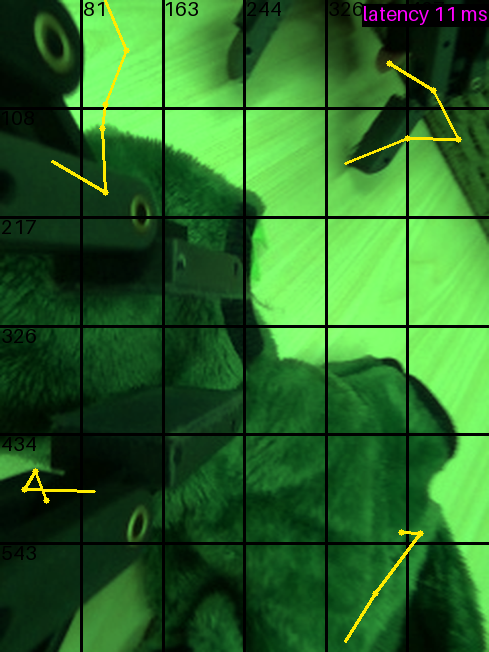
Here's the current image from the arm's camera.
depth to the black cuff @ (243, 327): 11.9 cm.
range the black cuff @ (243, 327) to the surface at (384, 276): 14.3 cm.
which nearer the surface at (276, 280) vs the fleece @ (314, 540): The fleece @ (314, 540).
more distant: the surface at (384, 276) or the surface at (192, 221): The surface at (384, 276).
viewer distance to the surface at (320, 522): 12.1 cm.
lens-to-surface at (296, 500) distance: 12.3 cm.
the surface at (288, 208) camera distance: 20.8 cm.
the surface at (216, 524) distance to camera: 12.0 cm.
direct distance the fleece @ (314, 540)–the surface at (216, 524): 2.6 cm.
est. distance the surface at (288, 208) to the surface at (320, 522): 13.8 cm.
